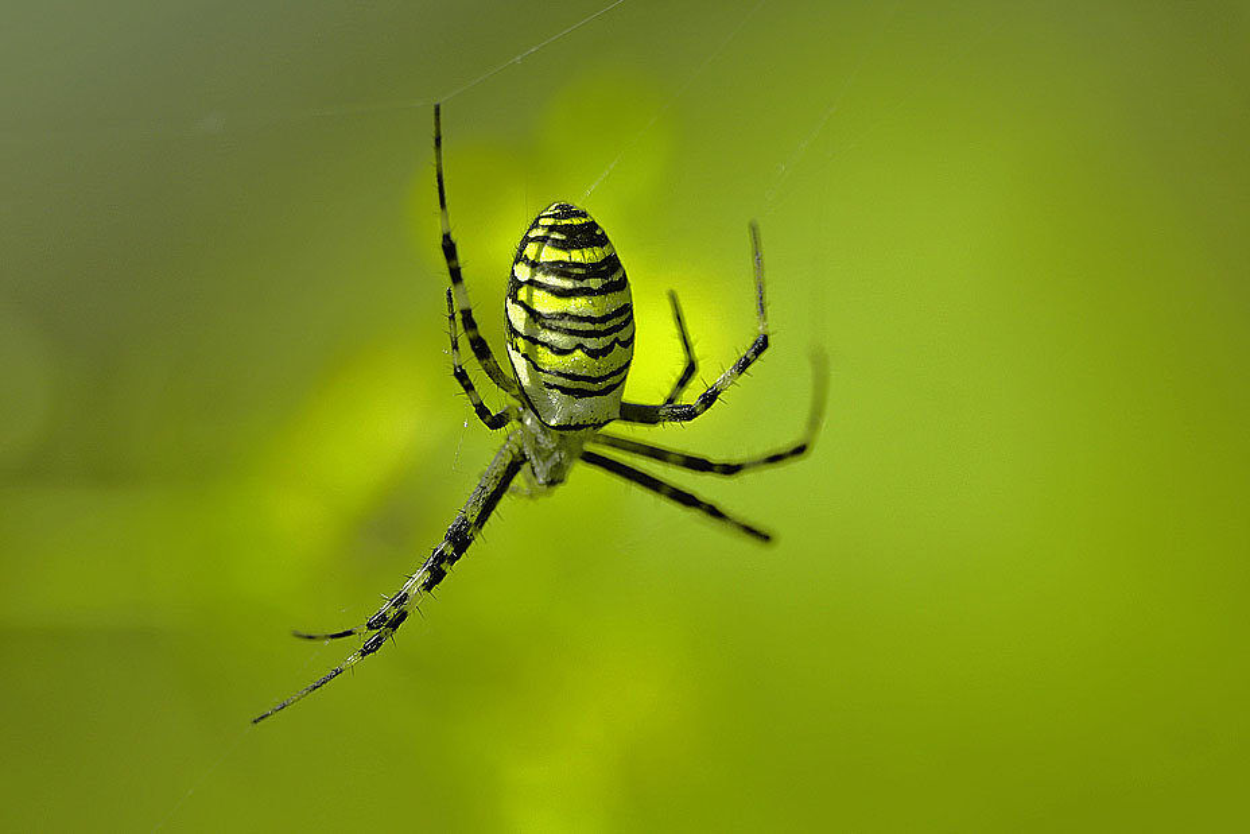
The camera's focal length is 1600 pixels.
Can you tell how far the spider @ <559, 391> is from the camera?
[a] 5 cm
[b] 12 cm
[c] 3 cm
[d] 8 cm
d

What is the longest measurement of the spider @ <559, 391>?
[a] 3 cm
[b] 5 cm
[c] 2 cm
a

